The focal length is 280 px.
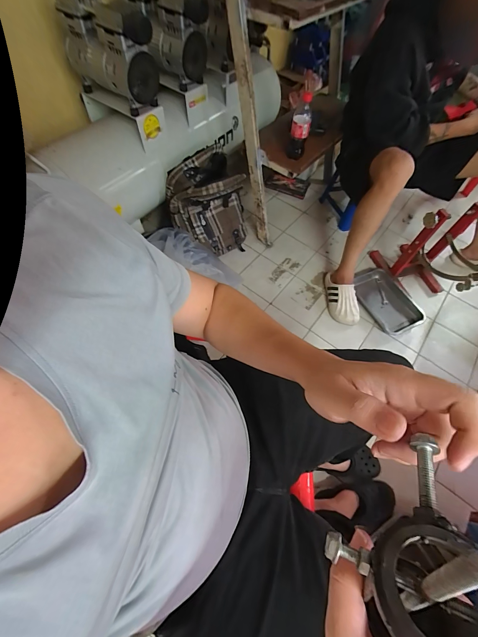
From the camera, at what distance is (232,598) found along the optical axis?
0.333 meters

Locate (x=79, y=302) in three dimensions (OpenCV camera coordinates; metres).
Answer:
(-0.116, -0.012, 0.202)

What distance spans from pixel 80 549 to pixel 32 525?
0.125ft

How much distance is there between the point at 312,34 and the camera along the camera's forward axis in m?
1.343

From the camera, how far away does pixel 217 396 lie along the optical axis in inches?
14.92

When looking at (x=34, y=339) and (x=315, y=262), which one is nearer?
(x=34, y=339)

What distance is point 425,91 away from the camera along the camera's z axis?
0.892 m

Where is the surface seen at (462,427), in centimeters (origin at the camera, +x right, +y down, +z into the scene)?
(12.3, 6.0, 15.3)

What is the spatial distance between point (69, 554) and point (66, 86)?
3.872 feet

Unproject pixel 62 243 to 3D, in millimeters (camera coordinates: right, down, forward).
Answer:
(-132, -56, 207)

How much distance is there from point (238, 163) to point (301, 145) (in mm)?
559

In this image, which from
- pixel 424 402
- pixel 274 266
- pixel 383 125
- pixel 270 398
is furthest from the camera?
pixel 274 266

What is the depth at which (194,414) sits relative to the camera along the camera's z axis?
323mm

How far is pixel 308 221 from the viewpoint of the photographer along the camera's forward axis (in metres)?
1.430

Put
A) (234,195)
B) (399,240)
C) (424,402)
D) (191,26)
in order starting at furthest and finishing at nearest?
1. (399,240)
2. (234,195)
3. (191,26)
4. (424,402)

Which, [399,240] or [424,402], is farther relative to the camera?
[399,240]

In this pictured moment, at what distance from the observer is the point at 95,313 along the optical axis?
0.213 meters

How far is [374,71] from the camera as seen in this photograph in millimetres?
815

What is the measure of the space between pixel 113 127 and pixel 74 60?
0.170 meters

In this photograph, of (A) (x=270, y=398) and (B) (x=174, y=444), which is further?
(A) (x=270, y=398)

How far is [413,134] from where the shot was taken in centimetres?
94.6

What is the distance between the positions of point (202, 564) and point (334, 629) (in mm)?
192
